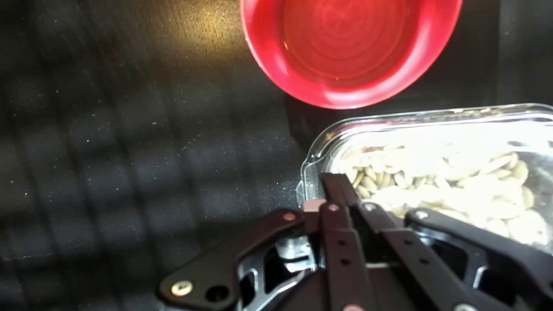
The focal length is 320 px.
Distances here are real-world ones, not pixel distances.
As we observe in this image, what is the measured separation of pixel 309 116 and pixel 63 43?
212mm

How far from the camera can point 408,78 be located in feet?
0.61

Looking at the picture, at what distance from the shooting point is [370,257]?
11.2cm

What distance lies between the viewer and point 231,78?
244 mm

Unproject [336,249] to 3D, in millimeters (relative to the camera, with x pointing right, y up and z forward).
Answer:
(17, -27, 94)

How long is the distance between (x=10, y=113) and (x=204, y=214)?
199 millimetres

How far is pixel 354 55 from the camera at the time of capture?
221 millimetres

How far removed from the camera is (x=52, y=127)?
0.28 metres

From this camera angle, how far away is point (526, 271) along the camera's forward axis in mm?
92

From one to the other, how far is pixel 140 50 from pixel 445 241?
24.7cm

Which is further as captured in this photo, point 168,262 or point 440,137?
point 168,262

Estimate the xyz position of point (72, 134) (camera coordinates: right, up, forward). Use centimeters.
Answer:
(-18.2, 2.0, 28.1)

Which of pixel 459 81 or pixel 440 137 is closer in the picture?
pixel 440 137

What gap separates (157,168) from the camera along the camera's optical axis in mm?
273

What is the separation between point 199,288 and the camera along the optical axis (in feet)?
0.28

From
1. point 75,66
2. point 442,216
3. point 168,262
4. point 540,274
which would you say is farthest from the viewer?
point 168,262

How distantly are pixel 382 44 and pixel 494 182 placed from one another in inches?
4.40

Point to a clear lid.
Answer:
(449,134)
